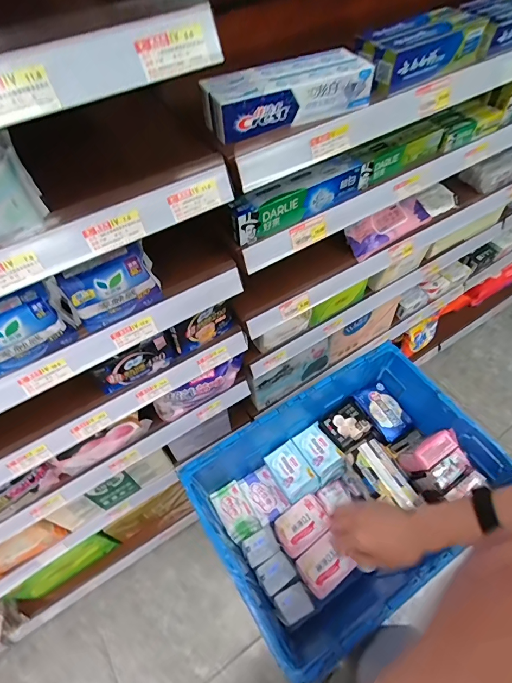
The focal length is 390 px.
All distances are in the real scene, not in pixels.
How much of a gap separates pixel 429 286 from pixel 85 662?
162.6 cm

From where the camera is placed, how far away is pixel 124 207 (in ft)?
1.41

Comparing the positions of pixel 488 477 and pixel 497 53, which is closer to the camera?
pixel 497 53

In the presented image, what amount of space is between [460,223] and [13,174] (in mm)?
910

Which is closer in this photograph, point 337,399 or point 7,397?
point 7,397

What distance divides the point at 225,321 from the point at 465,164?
0.55 m

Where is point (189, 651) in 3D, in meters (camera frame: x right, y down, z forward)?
(-0.209, 0.966, 1.215)

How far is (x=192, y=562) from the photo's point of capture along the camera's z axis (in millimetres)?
1349

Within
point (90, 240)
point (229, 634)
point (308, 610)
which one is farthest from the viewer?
point (229, 634)

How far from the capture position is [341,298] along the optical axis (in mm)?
912

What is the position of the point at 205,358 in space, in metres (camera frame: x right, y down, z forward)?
(-0.097, 0.032, 0.743)

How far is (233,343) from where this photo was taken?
759 millimetres

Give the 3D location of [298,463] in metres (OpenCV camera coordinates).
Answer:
(0.101, 0.291, 0.928)

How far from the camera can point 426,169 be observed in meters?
0.71

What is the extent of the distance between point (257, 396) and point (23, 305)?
691 mm

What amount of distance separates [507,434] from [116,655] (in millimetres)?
1600

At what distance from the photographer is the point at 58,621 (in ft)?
4.17

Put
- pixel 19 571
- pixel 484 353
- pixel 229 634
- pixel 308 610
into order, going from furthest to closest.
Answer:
pixel 484 353 > pixel 229 634 > pixel 19 571 > pixel 308 610

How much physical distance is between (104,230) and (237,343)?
378 millimetres

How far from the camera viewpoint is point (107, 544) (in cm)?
118.0

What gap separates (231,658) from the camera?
1223 millimetres

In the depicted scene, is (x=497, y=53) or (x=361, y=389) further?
(x=361, y=389)

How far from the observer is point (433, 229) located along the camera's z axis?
864 millimetres
